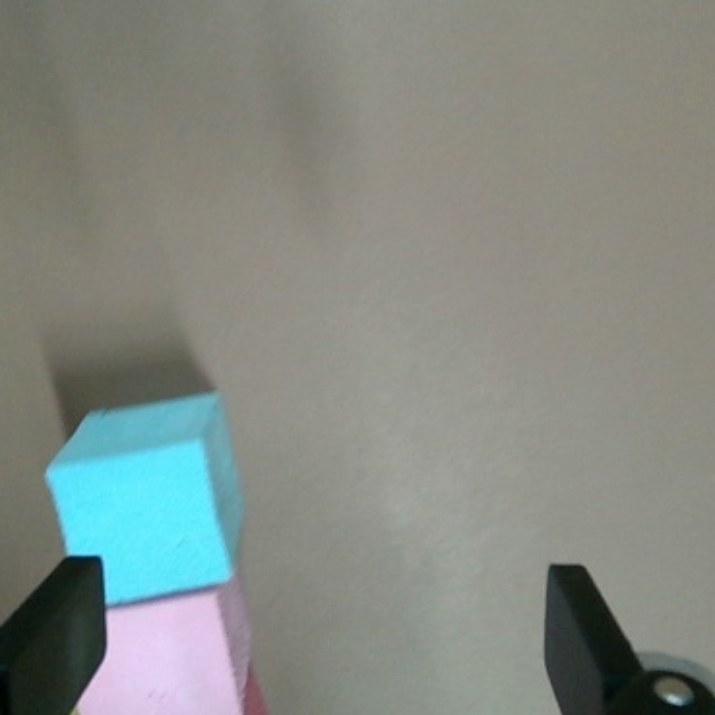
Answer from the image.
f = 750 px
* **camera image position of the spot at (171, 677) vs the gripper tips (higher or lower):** lower
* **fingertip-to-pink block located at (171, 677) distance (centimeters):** 16
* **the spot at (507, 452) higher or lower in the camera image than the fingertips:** higher
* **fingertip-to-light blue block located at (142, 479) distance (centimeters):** 13
